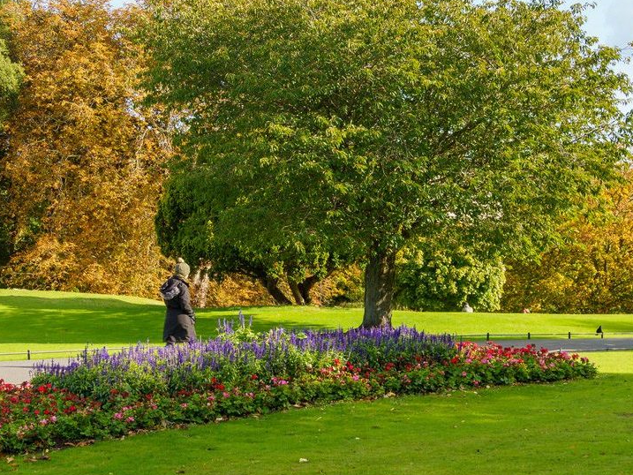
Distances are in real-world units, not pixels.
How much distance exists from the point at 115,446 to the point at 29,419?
3.36 ft

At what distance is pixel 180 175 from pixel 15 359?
5.56 m

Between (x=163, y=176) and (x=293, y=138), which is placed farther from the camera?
(x=163, y=176)

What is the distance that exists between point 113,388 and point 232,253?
2422 centimetres

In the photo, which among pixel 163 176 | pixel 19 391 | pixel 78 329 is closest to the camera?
pixel 19 391

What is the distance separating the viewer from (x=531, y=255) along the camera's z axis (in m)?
19.2

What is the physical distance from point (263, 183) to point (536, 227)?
5460 mm

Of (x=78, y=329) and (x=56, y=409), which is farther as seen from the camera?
(x=78, y=329)

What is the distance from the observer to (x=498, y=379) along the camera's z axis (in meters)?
15.5

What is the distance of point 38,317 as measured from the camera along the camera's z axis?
98.4 feet

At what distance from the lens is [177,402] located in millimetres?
11711

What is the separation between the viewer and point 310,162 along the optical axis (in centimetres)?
1596

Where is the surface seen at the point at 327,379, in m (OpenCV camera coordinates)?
(0.17, 2.07, 13.59)

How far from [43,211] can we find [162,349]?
31.1 metres

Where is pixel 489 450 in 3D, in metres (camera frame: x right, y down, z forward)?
(1.84, 2.26, 9.85)

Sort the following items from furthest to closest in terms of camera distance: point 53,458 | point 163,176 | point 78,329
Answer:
1. point 163,176
2. point 78,329
3. point 53,458

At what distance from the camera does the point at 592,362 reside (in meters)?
19.5

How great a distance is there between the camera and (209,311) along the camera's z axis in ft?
108

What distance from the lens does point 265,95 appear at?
1783 cm

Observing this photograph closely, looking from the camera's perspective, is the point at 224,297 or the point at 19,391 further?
the point at 224,297

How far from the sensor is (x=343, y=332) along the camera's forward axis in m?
15.9

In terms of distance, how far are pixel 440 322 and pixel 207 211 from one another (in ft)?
34.2

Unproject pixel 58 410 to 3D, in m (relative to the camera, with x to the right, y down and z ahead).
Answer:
(-3.02, 2.01, 10.78)
